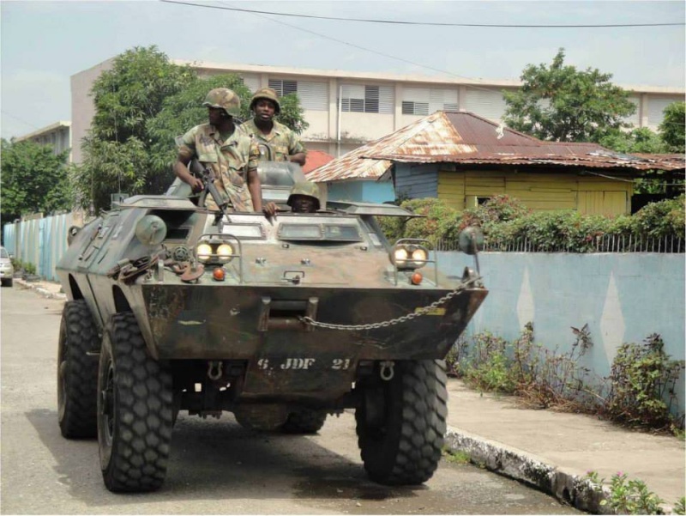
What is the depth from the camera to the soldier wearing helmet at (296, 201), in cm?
767.2
